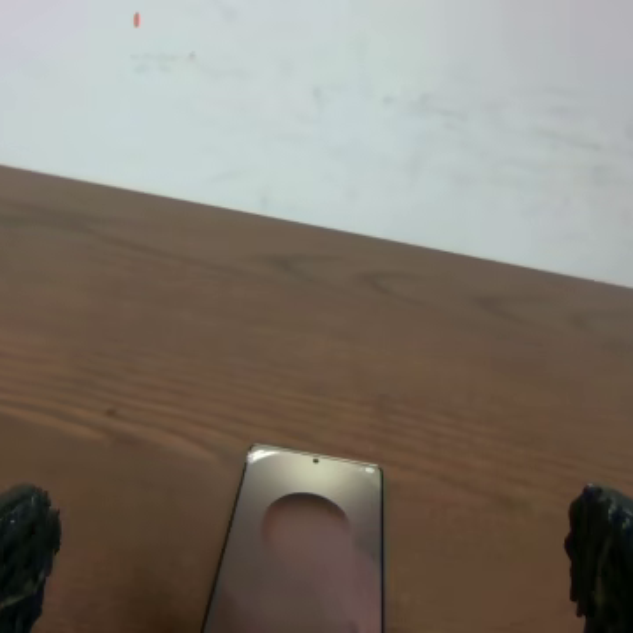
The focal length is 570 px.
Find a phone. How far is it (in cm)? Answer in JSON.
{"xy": [299, 574], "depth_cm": 26.2}
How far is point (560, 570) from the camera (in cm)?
29.6
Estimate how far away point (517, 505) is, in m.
0.33
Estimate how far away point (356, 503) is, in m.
0.30
